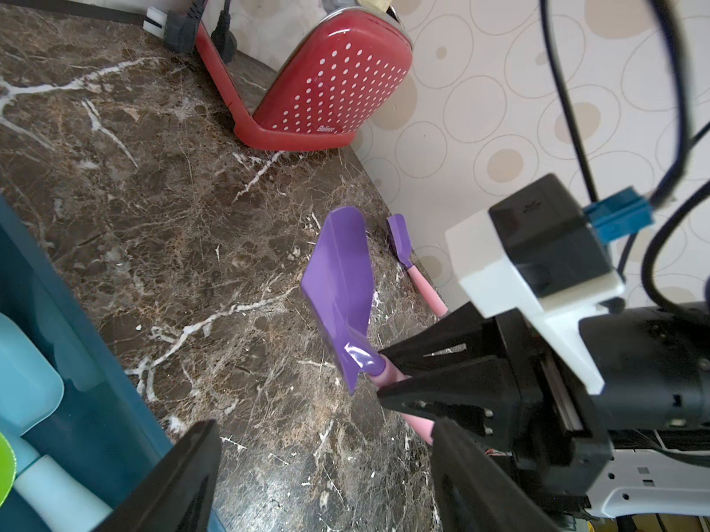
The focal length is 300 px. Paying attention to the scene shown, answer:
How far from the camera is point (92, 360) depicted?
0.144 meters

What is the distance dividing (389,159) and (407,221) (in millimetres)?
137

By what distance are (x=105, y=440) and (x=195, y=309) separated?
0.369ft

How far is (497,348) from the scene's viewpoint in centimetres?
19.1

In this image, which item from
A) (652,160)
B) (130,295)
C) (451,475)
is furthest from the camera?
(652,160)

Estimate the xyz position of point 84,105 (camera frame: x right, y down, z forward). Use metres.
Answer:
(-0.249, -0.139, 0.249)

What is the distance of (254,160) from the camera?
1.275ft

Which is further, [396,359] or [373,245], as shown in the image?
[373,245]

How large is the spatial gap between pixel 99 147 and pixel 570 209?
0.343 m

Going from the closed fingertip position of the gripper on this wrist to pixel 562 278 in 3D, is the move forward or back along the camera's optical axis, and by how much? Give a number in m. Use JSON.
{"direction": "forward", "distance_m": 0.019}

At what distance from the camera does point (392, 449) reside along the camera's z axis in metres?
0.389

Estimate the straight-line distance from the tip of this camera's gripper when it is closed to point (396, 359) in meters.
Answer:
0.118

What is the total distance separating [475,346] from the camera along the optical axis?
19.3cm

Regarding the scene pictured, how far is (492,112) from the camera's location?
568 mm

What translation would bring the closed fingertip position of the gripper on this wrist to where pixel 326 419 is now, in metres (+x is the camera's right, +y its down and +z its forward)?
(-0.023, 0.109, 0.234)

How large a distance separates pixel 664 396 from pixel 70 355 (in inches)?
11.78

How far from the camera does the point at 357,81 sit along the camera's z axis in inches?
15.29

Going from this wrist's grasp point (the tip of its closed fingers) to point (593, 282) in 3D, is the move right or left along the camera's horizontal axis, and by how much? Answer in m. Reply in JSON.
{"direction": "right", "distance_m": 0.093}

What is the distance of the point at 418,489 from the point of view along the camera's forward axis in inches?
15.70

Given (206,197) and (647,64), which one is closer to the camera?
(206,197)

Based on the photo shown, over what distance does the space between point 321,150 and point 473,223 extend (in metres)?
0.446

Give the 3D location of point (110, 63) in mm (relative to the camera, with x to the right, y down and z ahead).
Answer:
(-254, -197, 282)

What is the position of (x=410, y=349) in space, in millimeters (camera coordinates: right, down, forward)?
(35, 51, 201)

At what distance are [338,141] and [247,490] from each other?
0.480 meters

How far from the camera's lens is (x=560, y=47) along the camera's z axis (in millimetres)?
502

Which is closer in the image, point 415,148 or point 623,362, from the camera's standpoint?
point 623,362

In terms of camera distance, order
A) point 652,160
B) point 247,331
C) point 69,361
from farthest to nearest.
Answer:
point 652,160 > point 247,331 > point 69,361
